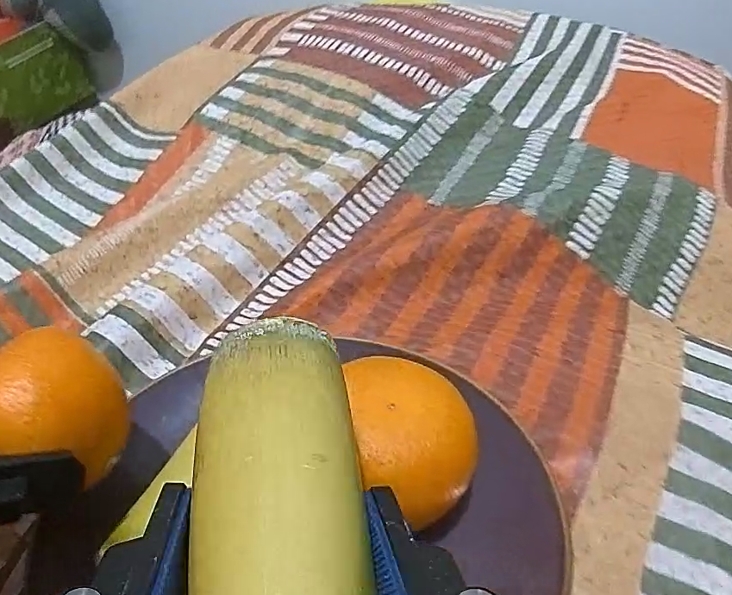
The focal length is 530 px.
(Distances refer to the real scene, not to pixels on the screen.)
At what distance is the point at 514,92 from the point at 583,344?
252 millimetres

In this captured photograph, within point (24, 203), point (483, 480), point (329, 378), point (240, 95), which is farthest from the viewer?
point (240, 95)

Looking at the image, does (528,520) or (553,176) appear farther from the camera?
(553,176)

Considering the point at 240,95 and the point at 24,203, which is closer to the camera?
the point at 24,203

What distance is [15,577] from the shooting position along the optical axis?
154mm

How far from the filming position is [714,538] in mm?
167

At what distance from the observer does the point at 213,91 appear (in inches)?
16.85

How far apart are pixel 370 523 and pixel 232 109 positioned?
382 mm

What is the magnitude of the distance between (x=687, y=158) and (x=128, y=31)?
4.893 ft

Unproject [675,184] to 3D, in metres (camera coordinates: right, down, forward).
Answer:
(0.220, -0.085, 0.325)

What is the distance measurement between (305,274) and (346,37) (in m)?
0.285

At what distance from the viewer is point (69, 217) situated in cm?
34.3

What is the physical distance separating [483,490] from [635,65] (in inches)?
19.05

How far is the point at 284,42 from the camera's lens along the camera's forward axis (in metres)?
0.457

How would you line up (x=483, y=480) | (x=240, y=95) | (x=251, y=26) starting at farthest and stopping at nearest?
(x=251, y=26), (x=240, y=95), (x=483, y=480)

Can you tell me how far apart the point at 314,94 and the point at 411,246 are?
203mm

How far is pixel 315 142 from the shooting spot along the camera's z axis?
1.316 ft

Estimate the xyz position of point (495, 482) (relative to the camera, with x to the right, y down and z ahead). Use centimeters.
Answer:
(4.9, 6.5, 18.1)

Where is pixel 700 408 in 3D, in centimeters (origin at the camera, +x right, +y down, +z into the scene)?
(16.0, 4.4, 21.1)

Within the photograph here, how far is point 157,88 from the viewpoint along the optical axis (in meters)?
0.430

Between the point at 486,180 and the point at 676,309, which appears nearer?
the point at 676,309

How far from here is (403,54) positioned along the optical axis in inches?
17.74

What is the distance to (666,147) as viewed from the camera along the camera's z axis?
37.5cm
